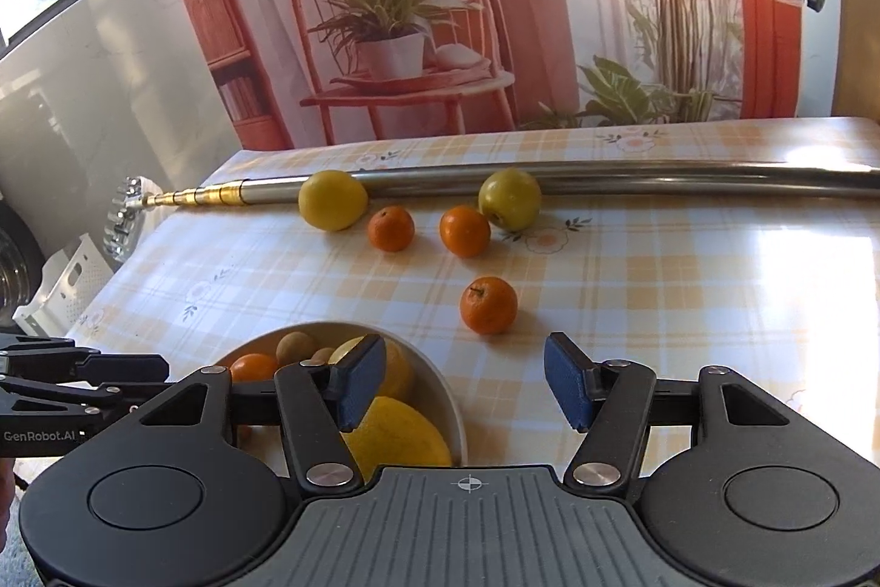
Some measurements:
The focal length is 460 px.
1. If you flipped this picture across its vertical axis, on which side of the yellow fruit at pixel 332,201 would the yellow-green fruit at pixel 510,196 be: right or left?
left
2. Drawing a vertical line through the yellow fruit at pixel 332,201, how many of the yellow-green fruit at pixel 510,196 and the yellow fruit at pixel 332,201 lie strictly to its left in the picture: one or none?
none
